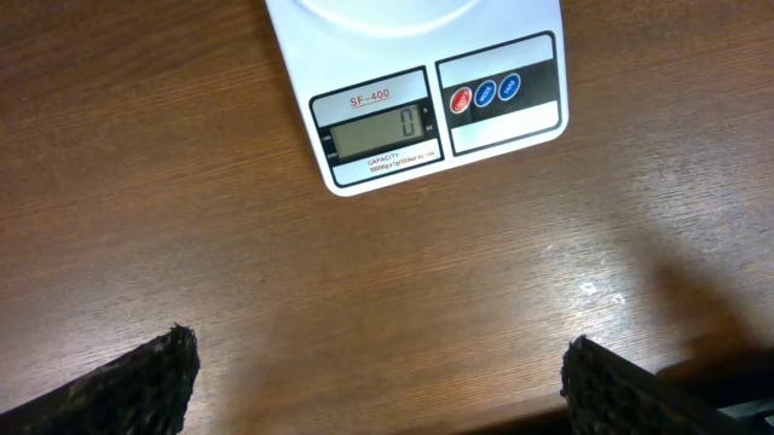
### In the wrist camera image, what side-to-side and up-down translation aligns the tool tip with the round blue button at (512, 82), in millimeters?
right: 72 millimetres, up: 43 millimetres

### In the wrist camera image, what side-to-side and up-down translation aligns the tool tip with the white digital scale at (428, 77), in millimeters?
right: 23 millimetres, up: 46 millimetres

### how far away is the grey display from the camera in this shot
In millimeters, please.
approx. 229 millimetres

### By how much should the gripper move forward to bring its tips level with the white digital scale, in millimeters?
approx. 162 millimetres

